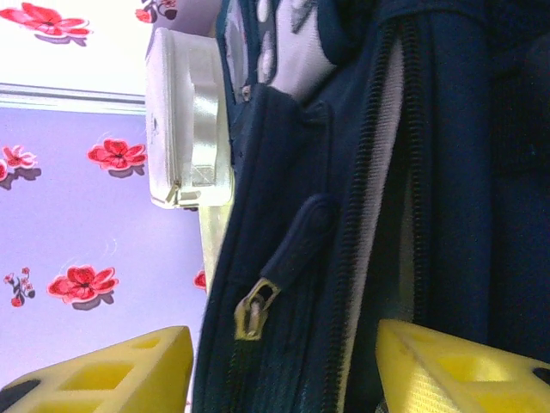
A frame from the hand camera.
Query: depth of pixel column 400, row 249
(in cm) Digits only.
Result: 10.2
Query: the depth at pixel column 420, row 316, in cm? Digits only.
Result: 9.8
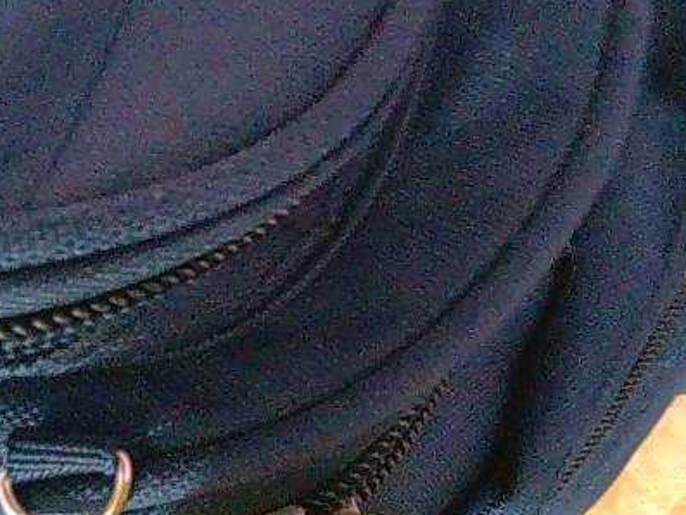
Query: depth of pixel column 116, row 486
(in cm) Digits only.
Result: 7.4
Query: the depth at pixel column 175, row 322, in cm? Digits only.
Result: 7.8
